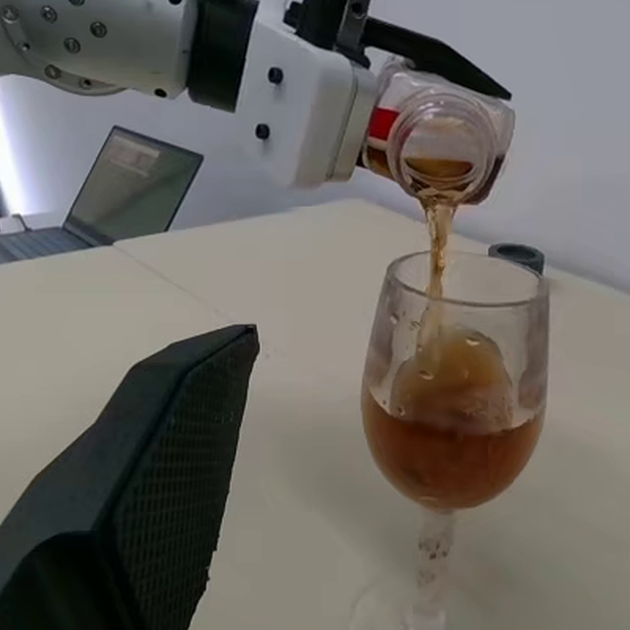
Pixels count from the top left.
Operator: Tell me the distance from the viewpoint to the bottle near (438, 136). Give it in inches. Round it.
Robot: 8 inches
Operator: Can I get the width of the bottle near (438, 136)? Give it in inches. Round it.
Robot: 2 inches
